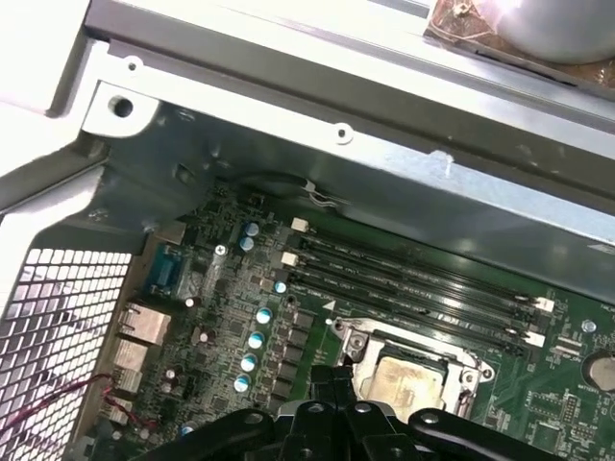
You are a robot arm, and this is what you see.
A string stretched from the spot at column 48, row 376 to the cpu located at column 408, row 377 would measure 179 mm.
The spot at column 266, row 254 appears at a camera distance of 231 mm.
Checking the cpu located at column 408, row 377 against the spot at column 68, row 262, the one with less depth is the spot at column 68, row 262.
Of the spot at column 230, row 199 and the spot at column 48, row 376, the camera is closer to the spot at column 48, row 376.
